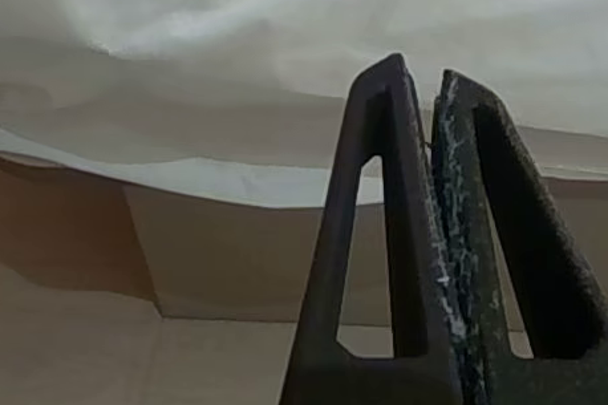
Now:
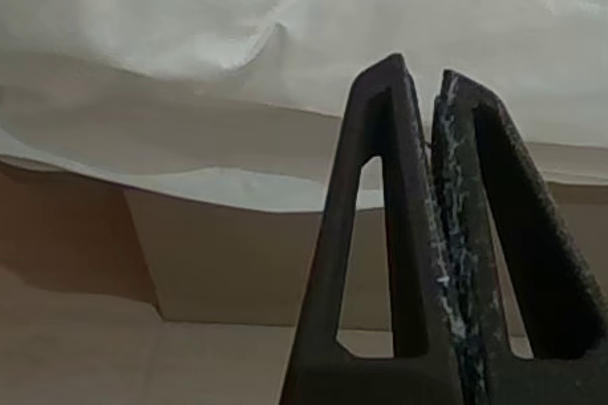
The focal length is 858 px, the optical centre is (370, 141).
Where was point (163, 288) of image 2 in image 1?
[160, 284]
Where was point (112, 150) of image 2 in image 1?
[107, 142]
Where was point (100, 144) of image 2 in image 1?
[95, 135]
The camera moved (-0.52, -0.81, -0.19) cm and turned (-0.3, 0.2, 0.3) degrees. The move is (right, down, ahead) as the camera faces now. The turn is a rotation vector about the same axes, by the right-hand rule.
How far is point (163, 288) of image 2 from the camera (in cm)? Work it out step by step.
Match in image 1: (160, 284)
Lens distortion: small
With the camera's turn undone = (160, 284) rotated by (0.3, -0.2, -0.3) degrees = (158, 281)
Parallax in y = 281 − 288 = -7 px, too small to triangulate
Estimated depth ≈ 82.9 cm
